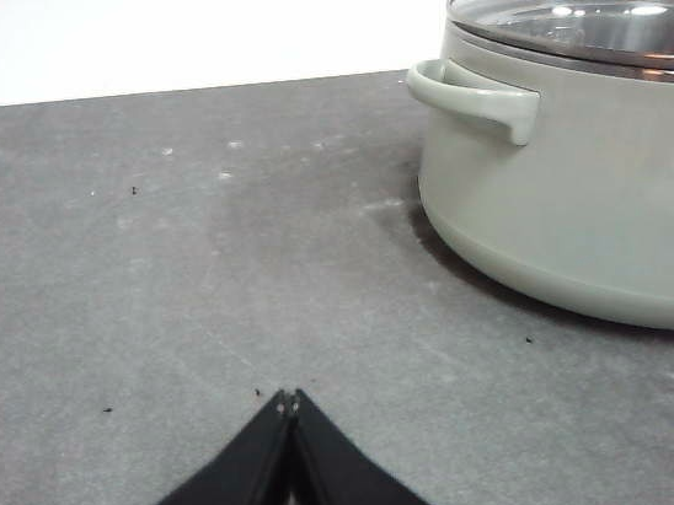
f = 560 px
(1) After mirroring the image left-to-right, is the lid @ [620, 31] on the left or right side?
Solution: left
(2) If one arm comes in from the left edge of the photo and another from the right, which arm is nearer to the lid @ [620, 31], right or left?
Solution: right
